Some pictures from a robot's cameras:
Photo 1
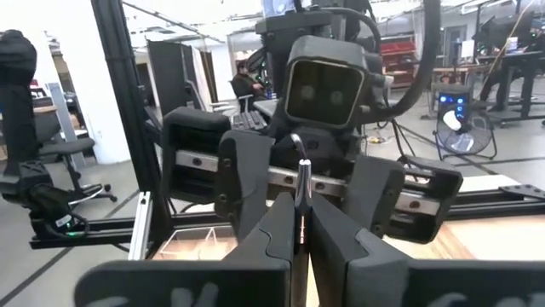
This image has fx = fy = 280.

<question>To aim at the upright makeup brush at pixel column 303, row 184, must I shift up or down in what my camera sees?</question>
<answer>up</answer>
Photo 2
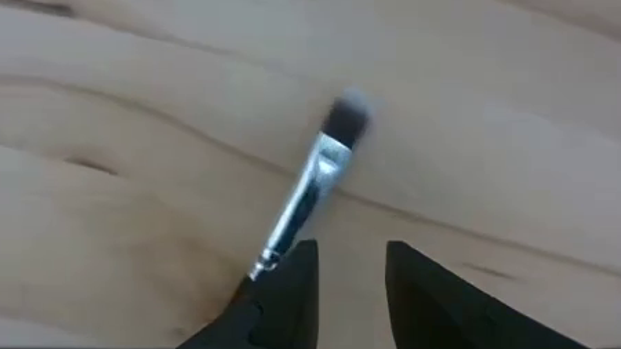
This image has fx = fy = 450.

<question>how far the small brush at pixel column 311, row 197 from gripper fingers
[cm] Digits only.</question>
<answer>1.8</answer>
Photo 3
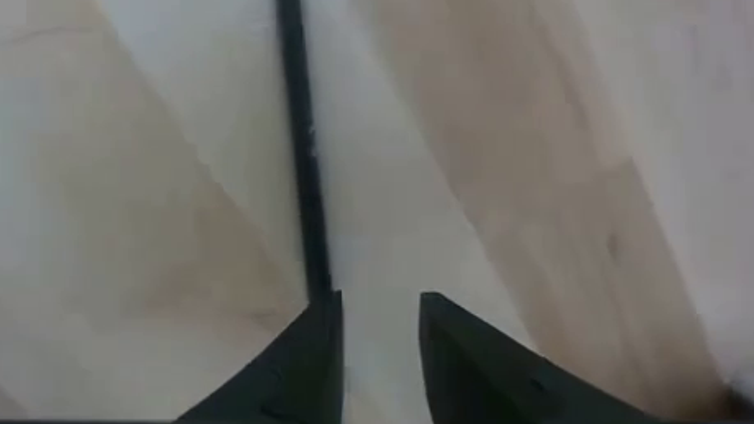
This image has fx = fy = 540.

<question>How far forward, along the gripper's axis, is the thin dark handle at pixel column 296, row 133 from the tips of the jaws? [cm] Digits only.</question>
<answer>1.9</answer>
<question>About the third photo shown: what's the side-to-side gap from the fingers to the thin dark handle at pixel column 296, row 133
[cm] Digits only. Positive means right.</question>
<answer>-1.8</answer>
